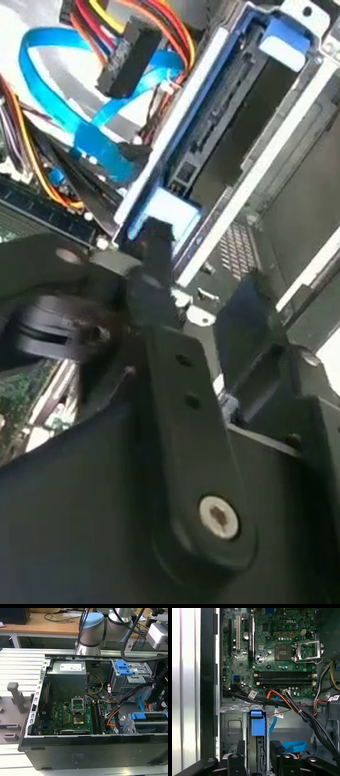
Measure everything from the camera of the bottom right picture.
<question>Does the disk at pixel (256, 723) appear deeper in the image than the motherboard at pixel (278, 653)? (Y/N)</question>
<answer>N</answer>
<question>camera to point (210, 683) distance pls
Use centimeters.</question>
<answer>Roughly 19.7 centimeters</answer>
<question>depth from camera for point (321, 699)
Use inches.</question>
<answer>Roughly 14.9 inches</answer>
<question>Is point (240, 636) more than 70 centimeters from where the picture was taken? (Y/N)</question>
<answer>N</answer>
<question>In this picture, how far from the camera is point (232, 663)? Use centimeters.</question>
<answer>Roughly 35.7 centimeters</answer>
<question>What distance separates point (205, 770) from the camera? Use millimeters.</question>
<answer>Roughly 94 millimeters</answer>
